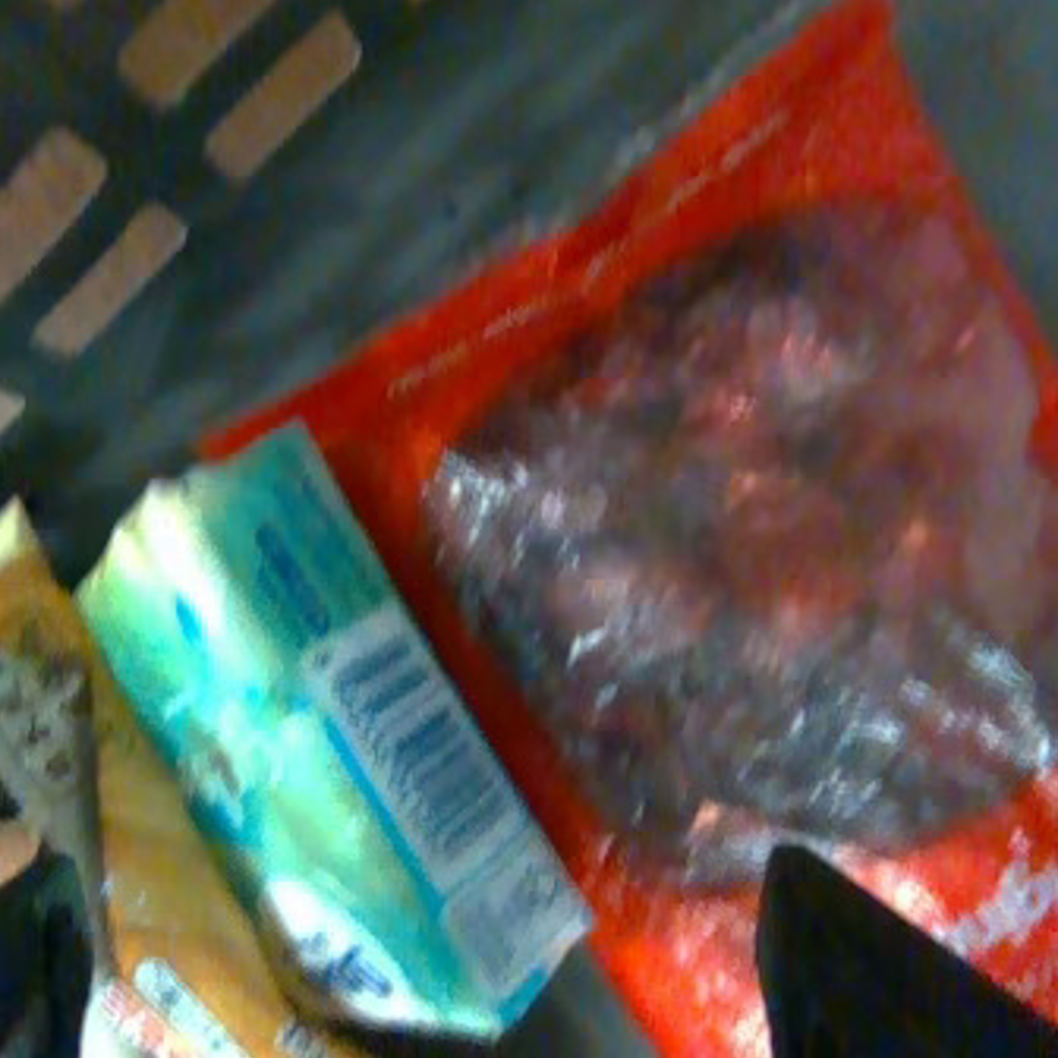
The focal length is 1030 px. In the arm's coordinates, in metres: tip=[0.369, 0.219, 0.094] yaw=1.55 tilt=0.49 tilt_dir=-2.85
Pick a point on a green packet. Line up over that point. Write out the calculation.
Green packet: at (347, 788)
Spot straight below the gripper: (497, 753)
Gap right in the image ≈ -0.015 m
Gap up in the image ≈ 0.003 m
Image right, in the arm's axes = (cos(yaw), sin(yaw)) = (cos(1.55), sin(1.55)) = (0.021, 1.000)
Image up, in the arm's axes = (-sin(yaw), cos(yaw)) = (-1.000, 0.021)
Move = gap right * image right + gap up * image up = -0.015 * (0.021, 1.000) + 0.003 * (-1.000, 0.021) = (-0.003, -0.015) m
Goal = tip + move = (0.369, 0.219) + (-0.003, -0.015) = (0.366, 0.204) m
Length of the move = sqrt((-0.003)^2 + (-0.015)^2) = 0.015 m
Lined up to begin with (within 0.02 m)? 0.015 < 0.02, so yes
